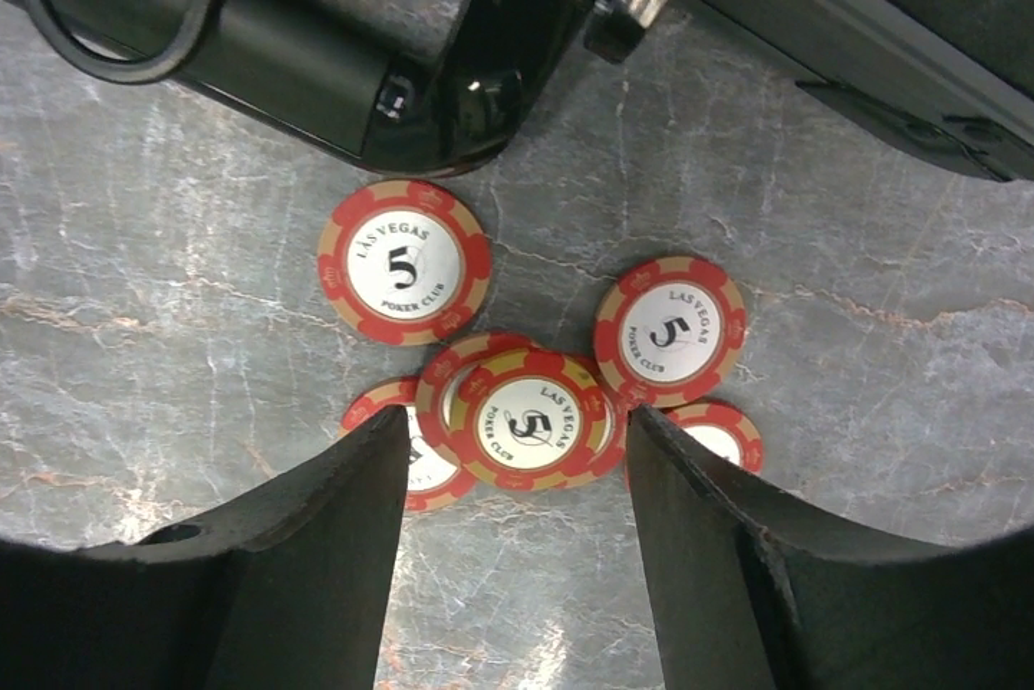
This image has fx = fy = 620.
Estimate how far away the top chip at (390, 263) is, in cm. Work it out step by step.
True size ≈ 4.0 cm
Edge pixels: (318, 263), (490, 263)
Apparent size = 490 - 318 = 172 px
Depth = focal length * true size / apparent size = 620 * 4.0 / 172 = 14.4 cm
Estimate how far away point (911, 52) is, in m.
0.089
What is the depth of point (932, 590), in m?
0.044
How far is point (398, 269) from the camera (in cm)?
14.5
